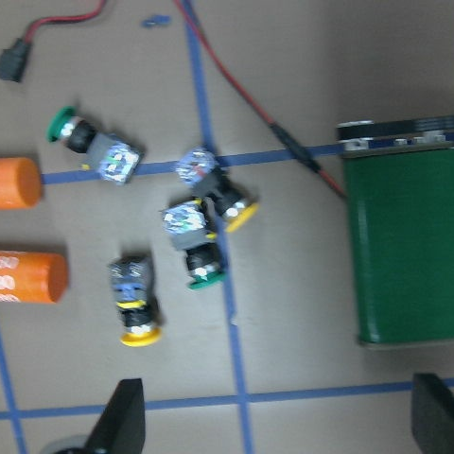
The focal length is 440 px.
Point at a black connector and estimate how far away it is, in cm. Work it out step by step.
Location: (11, 65)
Opposite edges: (6, 79), (19, 39)
Span in the image = √((19 − 6)² + (79 − 39)²) = 42 px
True span ≈ 3.5 cm
Distance = focal length × true span ÷ span in the image = 440 × 3.5 ÷ 42 = 36.7 cm
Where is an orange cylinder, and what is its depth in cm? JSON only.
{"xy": [5, 183], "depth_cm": 36.3}
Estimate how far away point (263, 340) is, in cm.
39.7
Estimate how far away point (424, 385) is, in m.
0.14
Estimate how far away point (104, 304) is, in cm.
39.8
